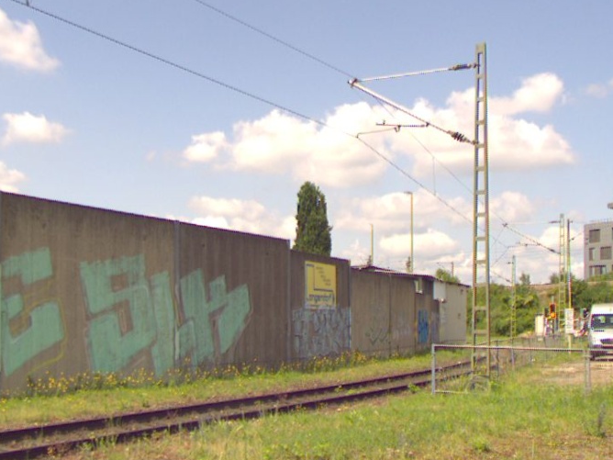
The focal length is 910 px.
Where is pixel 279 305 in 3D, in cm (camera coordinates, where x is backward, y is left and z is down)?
(-2731, 84, 220)

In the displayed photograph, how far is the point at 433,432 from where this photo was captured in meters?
11.9

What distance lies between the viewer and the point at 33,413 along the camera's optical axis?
14837 millimetres

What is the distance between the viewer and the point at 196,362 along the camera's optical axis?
23.2 meters

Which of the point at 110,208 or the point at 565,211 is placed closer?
the point at 110,208

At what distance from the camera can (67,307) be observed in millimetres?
19041

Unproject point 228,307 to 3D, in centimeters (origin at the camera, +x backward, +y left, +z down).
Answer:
(-2469, 216, 202)

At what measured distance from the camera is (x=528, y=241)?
171ft

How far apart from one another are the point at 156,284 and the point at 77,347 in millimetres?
3132

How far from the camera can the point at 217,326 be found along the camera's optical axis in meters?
24.2

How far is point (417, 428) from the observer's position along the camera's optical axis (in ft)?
38.5

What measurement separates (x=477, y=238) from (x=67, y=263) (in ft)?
29.6

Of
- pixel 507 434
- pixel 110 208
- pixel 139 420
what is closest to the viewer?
pixel 507 434

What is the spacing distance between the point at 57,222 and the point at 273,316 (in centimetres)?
946

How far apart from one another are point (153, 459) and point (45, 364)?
9.05 metres

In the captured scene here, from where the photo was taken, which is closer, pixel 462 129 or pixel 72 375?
pixel 72 375

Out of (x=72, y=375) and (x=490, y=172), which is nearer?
(x=72, y=375)

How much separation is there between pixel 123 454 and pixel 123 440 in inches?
59.1

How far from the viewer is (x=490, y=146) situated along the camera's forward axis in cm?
2075

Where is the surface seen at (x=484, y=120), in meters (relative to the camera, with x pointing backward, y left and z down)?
(-20.84, -3.92, -2.30)

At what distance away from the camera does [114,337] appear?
2031 cm

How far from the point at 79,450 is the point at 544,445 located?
5.95 m

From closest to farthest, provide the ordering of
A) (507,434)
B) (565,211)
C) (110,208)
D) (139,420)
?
(507,434) < (139,420) < (110,208) < (565,211)
